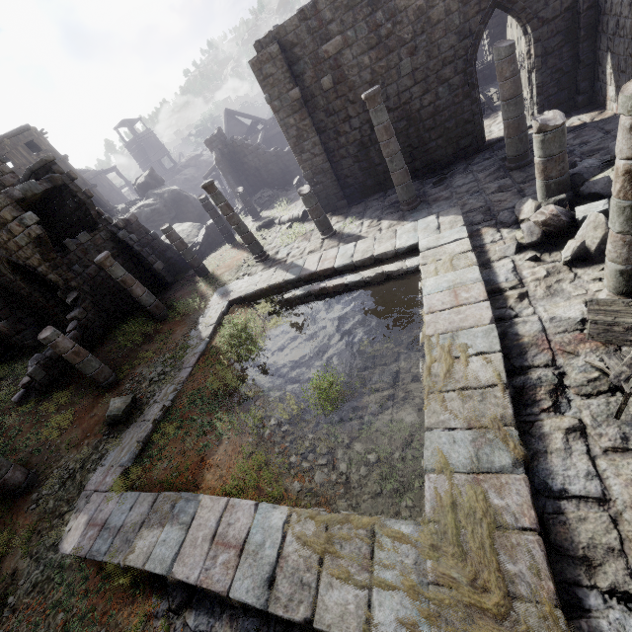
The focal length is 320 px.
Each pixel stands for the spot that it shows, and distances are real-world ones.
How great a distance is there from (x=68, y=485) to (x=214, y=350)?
16.9ft

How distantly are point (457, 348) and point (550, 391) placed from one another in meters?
1.47

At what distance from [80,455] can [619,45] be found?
1850 centimetres

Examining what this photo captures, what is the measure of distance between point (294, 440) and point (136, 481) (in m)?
4.15

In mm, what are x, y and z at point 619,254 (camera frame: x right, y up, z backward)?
(4332, 880, -4508)

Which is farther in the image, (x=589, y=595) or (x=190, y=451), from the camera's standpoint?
(x=190, y=451)

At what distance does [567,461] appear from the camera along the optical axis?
4.08 m

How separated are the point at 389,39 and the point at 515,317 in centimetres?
1075

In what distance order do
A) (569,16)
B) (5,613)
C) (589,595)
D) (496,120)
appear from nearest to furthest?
(589,595) → (5,613) → (569,16) → (496,120)

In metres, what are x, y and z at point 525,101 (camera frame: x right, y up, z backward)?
(7.62, 7.80, -11.47)

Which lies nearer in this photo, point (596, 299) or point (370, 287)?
point (596, 299)

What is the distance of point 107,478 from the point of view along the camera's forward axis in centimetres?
800

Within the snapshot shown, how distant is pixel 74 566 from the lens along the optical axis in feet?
21.3

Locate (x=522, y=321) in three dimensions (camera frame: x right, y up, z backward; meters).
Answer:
(3.80, -0.10, -5.80)

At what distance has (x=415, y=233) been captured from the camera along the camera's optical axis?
9.39 meters

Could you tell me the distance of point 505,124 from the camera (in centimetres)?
937

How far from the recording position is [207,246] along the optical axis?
67.3 ft

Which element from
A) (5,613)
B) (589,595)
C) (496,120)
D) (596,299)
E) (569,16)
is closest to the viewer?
(589,595)

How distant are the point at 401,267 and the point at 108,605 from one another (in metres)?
9.89

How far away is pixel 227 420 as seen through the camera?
8008 mm

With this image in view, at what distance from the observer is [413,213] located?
1115 cm

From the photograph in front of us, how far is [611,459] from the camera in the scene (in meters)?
3.88

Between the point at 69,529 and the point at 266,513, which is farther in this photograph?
the point at 69,529
